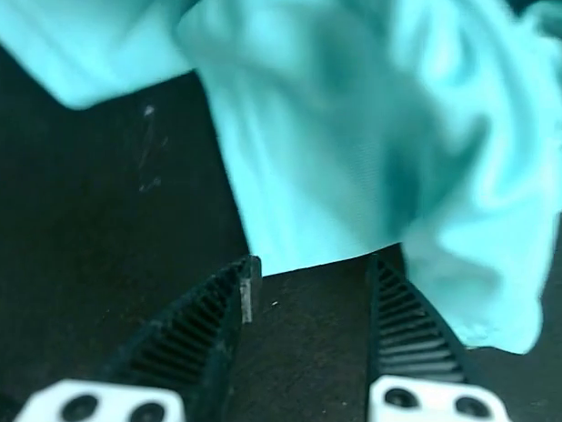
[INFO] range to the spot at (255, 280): 5.1 in.
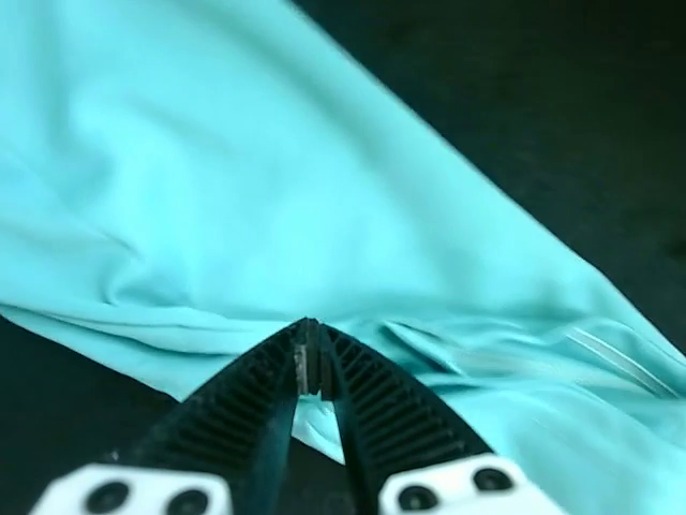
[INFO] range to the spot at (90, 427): 7.8 in.
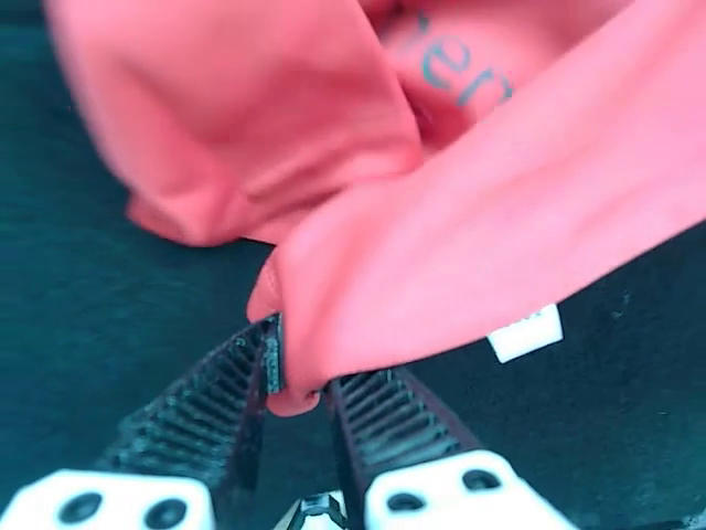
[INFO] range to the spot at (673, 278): 7.3 in.
